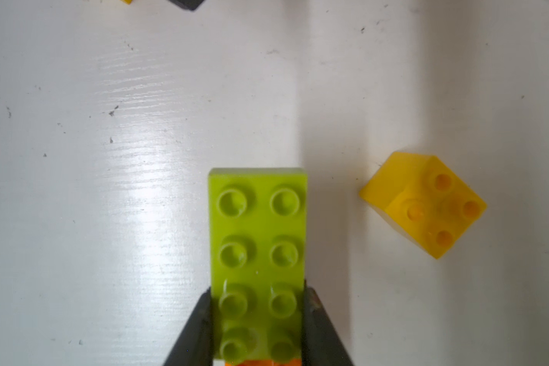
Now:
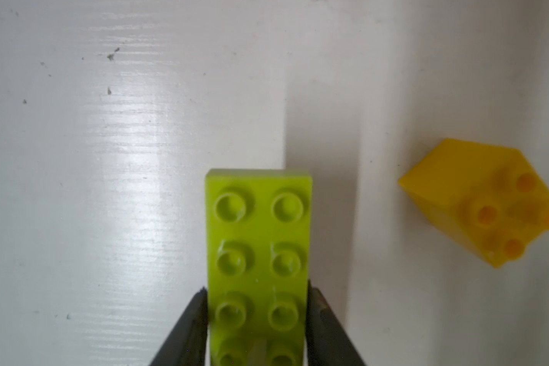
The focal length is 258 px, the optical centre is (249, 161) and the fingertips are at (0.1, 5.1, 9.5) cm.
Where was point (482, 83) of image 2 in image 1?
[417, 103]
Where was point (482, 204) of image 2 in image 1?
[416, 203]
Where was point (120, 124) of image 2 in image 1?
[120, 166]
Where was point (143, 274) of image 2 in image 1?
[144, 296]
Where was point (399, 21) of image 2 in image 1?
[339, 61]
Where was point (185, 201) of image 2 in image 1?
[177, 227]
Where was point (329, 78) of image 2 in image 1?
[288, 112]
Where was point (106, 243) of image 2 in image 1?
[112, 270]
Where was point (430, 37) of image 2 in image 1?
[366, 71]
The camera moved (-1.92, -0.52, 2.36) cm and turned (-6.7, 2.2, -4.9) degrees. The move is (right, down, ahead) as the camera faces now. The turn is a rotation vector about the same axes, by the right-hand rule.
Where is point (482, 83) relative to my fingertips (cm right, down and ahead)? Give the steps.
Same point in image 1: (417, 103)
Lens distortion: small
With the camera's turn undone = (417, 103) rotated by (6.7, -2.2, 4.9) degrees = (414, 87)
Shift in x = 414 - 482 = -68 px
Pixels from centre = 414 - 249 = 165 px
Depth = (focal length · move right - pixels from centre · move ahead) / shift = (258 · (-1.92) - 165 · 2.36) / (-68) = (-495.36 - 389.4) / (-68) = -884.76 / (-68) = 13.0 cm
Right of the camera ≈ 11.7 cm
Down from the camera ≈ -3.7 cm
Offset = (right, down, depth) - fingertips = (11.7, -3.7, 13.0) - (0.1, 5.1, 9.5) = (11.6, -8.8, 3.5) cm
If I closed now, would that point be between the fingertips? no
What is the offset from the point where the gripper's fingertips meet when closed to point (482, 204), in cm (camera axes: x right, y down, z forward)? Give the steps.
Same point in image 1: (416, 203)
Lens distortion: small
With the camera's turn undone = (416, 203) rotated by (6.7, -2.2, 4.9) degrees = (397, 185)
Shift in x = 397 - 482 = -85 px
Pixels from centre = 397 - 249 = 148 px
Depth = (focal length · move right - pixels from centre · move ahead) / shift = (258 · (-1.92) - 148 · 2.36) / (-85) = (-495.36 - 349.28) / (-85) = -844.64 / (-85) = 9.9 cm
Right of the camera ≈ 8.9 cm
Down from the camera ≈ 1.5 cm
Offset = (right, down, depth) - fingertips = (8.9, 1.5, 9.9) - (0.1, 5.1, 9.5) = (8.8, -3.6, 0.4) cm
If I closed now, would that point be between the fingertips? no
